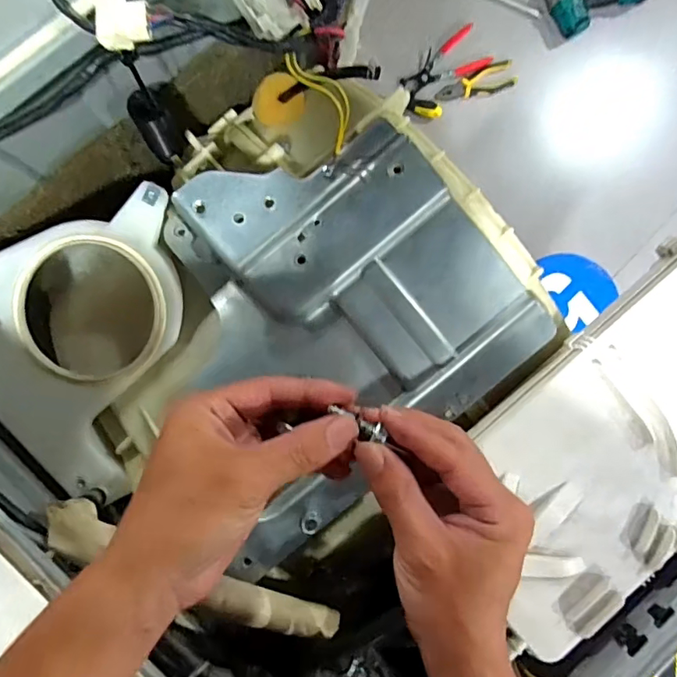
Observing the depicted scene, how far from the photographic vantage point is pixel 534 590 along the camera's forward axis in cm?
35.8

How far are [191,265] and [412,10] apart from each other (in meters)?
0.810

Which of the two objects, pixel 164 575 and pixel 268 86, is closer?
pixel 164 575

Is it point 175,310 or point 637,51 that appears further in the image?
point 637,51

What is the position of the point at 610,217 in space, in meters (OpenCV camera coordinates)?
(0.595, -0.266, 1.128)

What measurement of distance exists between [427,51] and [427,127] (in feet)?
0.450

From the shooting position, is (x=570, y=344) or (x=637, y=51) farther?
(x=637, y=51)

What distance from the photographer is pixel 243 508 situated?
21.7 centimetres

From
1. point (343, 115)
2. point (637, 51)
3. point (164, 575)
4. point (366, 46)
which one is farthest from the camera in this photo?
point (637, 51)

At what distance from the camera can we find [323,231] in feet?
1.198

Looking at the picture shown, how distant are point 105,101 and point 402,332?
29.3 centimetres

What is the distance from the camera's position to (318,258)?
1.211 ft

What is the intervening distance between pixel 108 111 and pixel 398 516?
1.265 feet

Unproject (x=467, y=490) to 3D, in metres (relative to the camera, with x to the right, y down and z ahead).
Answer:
(0.058, 0.068, 0.230)

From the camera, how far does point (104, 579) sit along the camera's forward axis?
21.1 cm

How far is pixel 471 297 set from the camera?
379mm

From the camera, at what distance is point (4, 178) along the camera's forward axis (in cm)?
39.3

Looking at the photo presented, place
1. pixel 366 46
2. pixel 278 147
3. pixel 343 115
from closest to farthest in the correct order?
1. pixel 343 115
2. pixel 278 147
3. pixel 366 46

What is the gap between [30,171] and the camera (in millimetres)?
407

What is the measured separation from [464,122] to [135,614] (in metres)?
1.034

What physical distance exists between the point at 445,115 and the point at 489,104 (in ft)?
0.282

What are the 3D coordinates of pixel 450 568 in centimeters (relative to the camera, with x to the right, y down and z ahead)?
(4.9, 10.1, 22.5)

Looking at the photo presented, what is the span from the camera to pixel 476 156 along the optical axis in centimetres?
103.9
